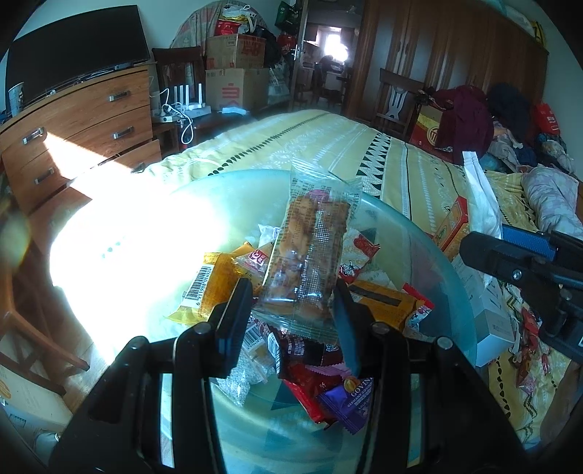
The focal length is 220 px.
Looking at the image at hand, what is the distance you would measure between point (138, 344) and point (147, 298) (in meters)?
0.229

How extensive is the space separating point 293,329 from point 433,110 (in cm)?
178.8

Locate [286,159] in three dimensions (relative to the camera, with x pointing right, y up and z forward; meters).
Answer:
(-0.004, 0.199, 0.598)

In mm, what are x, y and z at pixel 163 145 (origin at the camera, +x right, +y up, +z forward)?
(-698, 483, 1048)

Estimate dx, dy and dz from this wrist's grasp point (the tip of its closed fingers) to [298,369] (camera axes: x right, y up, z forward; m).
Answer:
(0.010, -0.086, 0.039)

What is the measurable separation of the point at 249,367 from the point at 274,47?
2.194 metres

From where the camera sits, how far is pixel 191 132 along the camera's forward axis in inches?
42.28

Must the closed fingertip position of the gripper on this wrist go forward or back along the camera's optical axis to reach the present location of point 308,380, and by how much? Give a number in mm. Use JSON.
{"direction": "forward", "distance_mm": 35}

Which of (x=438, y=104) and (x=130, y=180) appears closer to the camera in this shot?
(x=130, y=180)

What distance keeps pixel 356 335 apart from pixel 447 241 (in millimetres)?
346

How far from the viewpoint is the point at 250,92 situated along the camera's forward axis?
1344mm

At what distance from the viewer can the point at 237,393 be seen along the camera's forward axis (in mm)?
162

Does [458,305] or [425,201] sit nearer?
[458,305]

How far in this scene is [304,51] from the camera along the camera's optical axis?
1635 millimetres

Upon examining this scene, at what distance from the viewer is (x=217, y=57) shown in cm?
116.3

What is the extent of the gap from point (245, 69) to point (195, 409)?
1608 mm

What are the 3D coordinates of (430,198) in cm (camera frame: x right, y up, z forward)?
(45.3, 10.6, 60.1)

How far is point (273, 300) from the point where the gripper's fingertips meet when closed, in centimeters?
2.6

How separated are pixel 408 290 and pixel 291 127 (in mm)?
775

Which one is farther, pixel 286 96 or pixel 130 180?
pixel 286 96

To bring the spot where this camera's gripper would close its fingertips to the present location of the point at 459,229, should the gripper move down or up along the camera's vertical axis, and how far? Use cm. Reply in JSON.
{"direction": "up", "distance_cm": 3.7}

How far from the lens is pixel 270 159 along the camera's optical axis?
0.582 meters

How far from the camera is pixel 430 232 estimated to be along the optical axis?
46.5 cm

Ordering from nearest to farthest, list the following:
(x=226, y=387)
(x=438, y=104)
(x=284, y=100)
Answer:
(x=226, y=387) → (x=438, y=104) → (x=284, y=100)

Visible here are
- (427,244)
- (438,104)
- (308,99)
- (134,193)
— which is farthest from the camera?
(308,99)

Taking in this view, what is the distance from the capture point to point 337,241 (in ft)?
0.350

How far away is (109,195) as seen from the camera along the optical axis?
0.372 m
